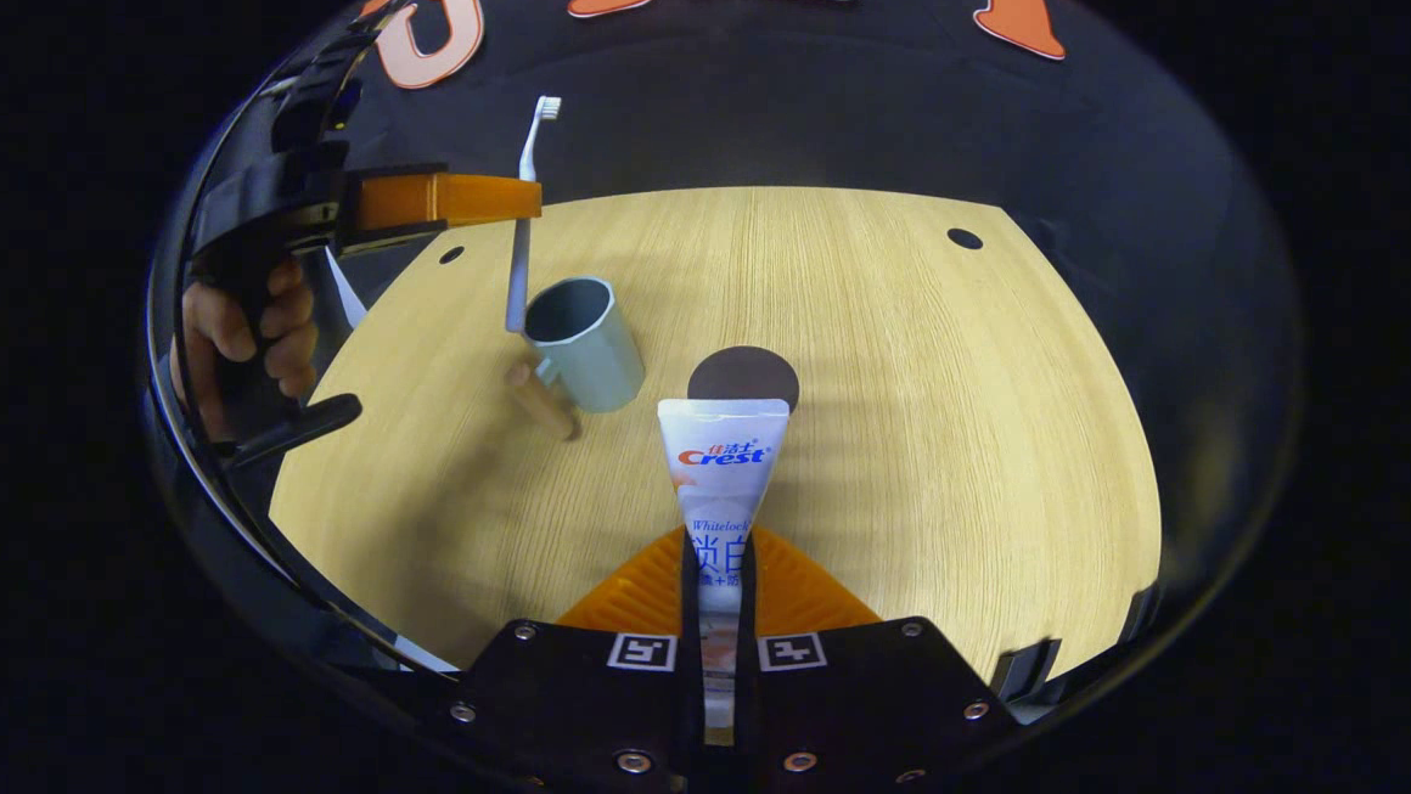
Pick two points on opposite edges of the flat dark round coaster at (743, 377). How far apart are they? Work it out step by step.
Real size ≈ 9.0 cm
Opposite edges: (695, 368), (798, 383)
Size in pixels = √((798 − 695)² + (383 − 368)²) = 104 px
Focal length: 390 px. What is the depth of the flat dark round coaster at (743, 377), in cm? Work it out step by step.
Depth = focal length × real size ÷ size in pixels = 390 × 9.0 ÷ 104 = 33.8 cm
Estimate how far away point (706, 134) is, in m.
0.489
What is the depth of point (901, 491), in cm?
24.5
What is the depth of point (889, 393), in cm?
30.1
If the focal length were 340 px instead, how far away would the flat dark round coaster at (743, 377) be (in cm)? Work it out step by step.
Depth = focal length × real size ÷ size in pixels = 340 × 9.0 ÷ 104 = 29.4 cm
